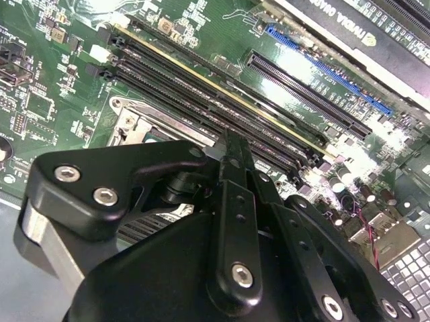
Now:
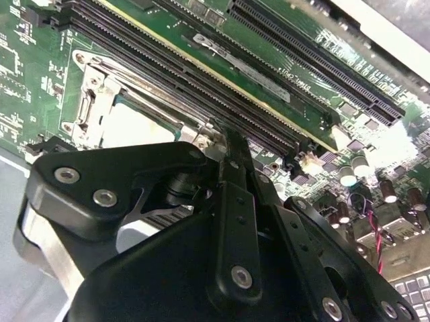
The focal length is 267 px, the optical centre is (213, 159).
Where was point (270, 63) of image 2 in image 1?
[275, 101]
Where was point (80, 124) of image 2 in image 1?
hidden
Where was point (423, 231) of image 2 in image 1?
[398, 222]
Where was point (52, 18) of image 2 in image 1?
[106, 71]
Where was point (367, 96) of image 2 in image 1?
[347, 119]
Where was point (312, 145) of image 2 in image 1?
[311, 159]
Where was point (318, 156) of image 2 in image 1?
[317, 167]
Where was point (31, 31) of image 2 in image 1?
[73, 82]
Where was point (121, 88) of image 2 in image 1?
[152, 127]
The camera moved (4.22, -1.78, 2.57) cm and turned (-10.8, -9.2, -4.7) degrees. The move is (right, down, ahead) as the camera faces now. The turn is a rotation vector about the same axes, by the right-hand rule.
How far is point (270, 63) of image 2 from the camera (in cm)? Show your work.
Same point in image 1: (275, 101)
Lens distortion: small
Without the rotation = (275, 101) rotated by (10.8, 9.2, 4.7) degrees = (335, 48)
Parallax in x = 335 - 270 = 65 px
Pixels from centre = 335 - 213 = 122 px
Depth = (focal length * move right - pixels from centre * move ahead) / parallax = (267 * 4.22 - 122 * 2.57) / 65 = (1126.74 - 313.54) / 65 = 813.2 / 65 = 12.5 cm
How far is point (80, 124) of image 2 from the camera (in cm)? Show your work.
Same point in image 1: hidden, so can't triangulate
Estimated depth ≈ 17.2 cm
